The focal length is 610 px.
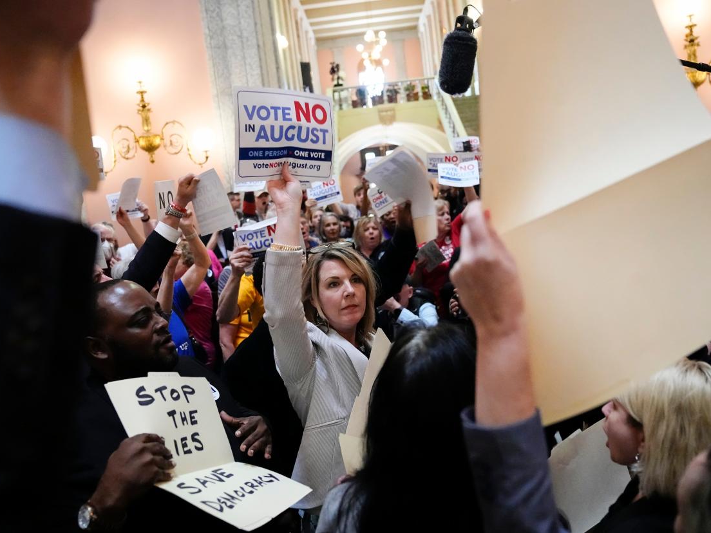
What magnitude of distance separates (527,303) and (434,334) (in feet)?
1.21

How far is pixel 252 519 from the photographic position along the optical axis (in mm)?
1407

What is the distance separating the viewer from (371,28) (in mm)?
29396

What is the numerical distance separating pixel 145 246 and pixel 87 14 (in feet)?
7.47

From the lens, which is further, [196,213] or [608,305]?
[196,213]

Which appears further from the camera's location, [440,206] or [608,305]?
[440,206]

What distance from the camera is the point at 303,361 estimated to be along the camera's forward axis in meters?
1.92

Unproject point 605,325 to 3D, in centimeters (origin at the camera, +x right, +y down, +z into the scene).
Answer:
(31, 7, 74)

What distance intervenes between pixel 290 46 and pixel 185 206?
50.8ft

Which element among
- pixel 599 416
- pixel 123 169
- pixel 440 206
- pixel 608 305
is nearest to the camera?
pixel 608 305

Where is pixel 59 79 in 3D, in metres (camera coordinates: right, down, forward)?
(-0.21, -0.13, 0.43)

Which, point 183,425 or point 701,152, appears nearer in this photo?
point 701,152

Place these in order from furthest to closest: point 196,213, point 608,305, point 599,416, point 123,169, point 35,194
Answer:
point 123,169
point 196,213
point 599,416
point 608,305
point 35,194

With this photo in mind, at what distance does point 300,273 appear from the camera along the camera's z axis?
183 centimetres

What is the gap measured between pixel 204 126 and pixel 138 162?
114 cm

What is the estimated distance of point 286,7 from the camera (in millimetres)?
17660

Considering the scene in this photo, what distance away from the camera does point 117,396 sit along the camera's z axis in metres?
1.48

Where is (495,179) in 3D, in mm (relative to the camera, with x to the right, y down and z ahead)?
(163, -101, 711)

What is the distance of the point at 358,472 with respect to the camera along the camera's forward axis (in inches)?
44.3

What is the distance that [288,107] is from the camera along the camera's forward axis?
247 cm

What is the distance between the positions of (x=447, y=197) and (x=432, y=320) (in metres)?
3.95

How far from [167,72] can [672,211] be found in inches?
371

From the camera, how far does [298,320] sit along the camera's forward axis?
186 centimetres
